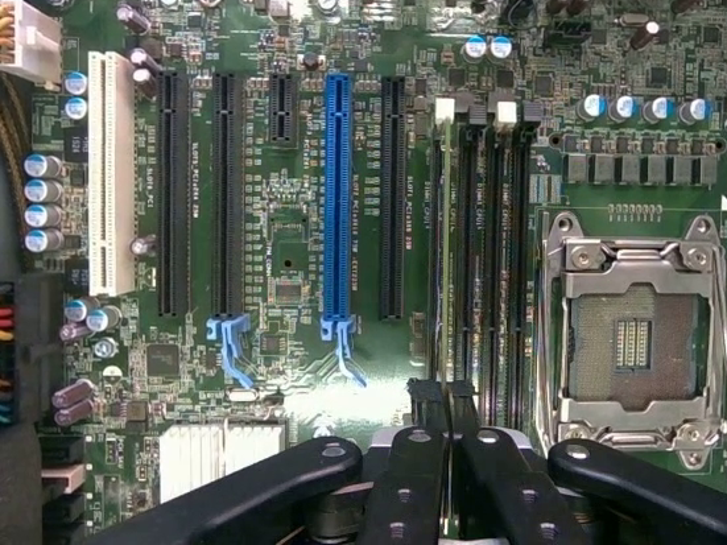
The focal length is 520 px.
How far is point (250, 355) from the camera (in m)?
0.20
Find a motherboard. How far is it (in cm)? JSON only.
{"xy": [341, 189], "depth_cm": 19.3}
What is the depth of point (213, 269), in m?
0.20
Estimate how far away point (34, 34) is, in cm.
17.5
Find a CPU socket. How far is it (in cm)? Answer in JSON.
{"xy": [635, 367], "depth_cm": 20.4}
